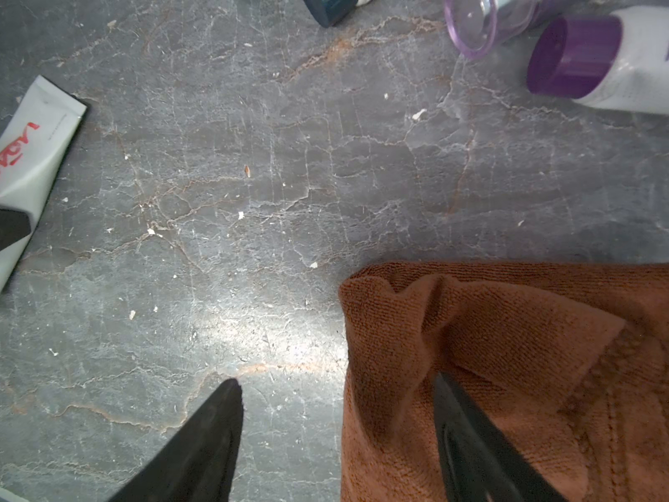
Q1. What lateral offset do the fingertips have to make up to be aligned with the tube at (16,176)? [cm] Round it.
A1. left 22 centimeters

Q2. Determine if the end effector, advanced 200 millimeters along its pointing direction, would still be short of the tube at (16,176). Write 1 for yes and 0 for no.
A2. 0

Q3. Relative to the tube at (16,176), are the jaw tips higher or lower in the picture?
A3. lower

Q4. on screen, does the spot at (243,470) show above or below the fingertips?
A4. below

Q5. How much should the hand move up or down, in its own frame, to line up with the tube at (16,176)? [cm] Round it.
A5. up 4 centimeters

